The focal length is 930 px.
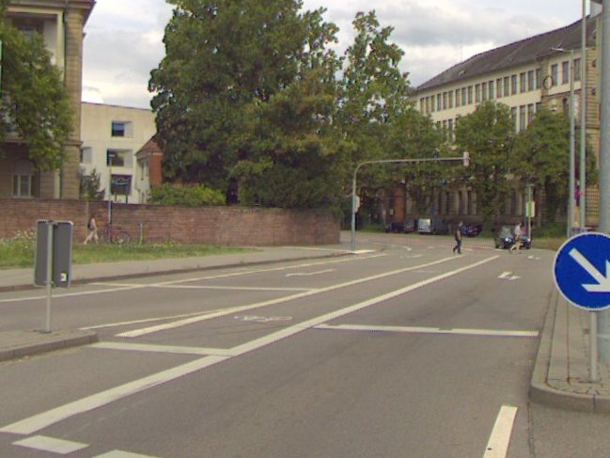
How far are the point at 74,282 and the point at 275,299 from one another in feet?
19.2

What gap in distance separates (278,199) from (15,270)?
38067 millimetres

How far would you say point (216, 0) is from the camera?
62.1 m

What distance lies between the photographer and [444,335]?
10.9m

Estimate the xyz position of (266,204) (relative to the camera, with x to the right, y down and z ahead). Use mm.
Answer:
(-2537, -1461, 57563)

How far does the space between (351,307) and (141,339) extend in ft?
16.1

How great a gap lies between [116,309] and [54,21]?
48.5m

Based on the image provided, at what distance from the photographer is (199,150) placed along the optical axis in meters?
78.6

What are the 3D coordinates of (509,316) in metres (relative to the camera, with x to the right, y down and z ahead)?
(2.74, 1.12, 12.96)

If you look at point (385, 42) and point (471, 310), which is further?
point (385, 42)

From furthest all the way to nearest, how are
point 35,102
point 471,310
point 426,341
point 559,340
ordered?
point 35,102 → point 471,310 → point 426,341 → point 559,340

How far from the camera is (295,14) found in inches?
2403

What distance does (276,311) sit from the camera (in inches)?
523

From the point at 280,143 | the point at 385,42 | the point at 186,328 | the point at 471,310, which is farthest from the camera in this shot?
the point at 385,42

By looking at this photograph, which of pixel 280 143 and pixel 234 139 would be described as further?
pixel 234 139

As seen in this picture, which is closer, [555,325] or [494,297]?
[555,325]

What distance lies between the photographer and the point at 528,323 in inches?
482

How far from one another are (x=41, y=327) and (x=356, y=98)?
52.9m

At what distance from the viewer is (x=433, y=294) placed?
16888 mm

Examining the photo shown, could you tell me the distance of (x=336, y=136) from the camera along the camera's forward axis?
193 feet

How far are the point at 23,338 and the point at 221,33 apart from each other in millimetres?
55658

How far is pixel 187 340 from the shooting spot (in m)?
10.1

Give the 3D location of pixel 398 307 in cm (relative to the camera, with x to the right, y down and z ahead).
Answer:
(139, 114, 1438)
